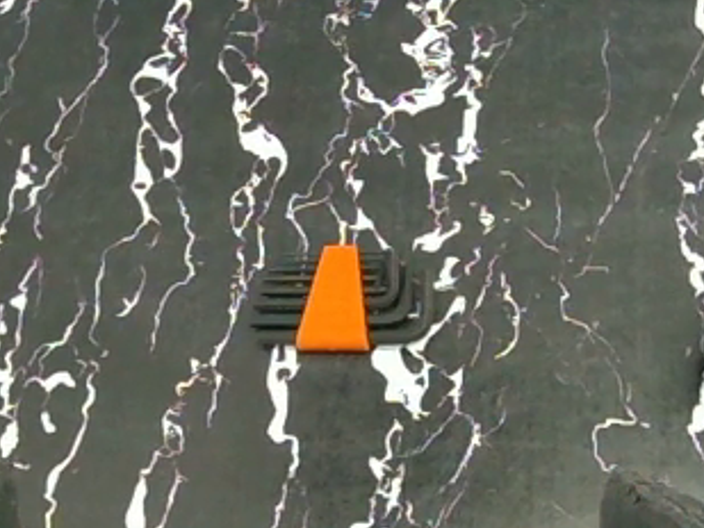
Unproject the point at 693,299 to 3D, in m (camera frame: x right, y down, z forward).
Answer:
(0.143, 0.015, 0.417)

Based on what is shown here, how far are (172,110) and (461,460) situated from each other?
239 millimetres

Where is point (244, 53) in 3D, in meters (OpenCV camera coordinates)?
(-0.056, -0.108, 0.523)

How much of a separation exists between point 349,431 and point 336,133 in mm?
153

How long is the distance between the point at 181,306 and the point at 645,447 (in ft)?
0.706

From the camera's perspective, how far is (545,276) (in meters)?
0.433

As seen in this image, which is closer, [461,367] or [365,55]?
[461,367]

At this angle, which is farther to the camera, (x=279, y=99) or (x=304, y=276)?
(x=279, y=99)

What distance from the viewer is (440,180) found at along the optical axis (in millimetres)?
465

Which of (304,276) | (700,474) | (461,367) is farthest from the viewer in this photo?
(304,276)

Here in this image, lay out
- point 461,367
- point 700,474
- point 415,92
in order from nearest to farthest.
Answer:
point 700,474 < point 461,367 < point 415,92

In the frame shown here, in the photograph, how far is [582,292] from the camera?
0.427 meters

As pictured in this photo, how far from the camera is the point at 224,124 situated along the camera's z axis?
504 millimetres

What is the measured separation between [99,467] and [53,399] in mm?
43

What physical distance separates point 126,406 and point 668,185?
261 millimetres

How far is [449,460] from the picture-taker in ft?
1.318

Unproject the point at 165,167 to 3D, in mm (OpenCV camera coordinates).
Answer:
(-94, -47, 498)

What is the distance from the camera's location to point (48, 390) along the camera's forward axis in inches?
17.75

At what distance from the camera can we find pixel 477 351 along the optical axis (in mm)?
422

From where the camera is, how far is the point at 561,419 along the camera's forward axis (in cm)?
40.2

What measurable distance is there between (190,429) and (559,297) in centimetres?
17.1

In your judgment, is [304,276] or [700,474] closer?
[700,474]

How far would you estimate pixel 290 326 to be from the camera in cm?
44.1
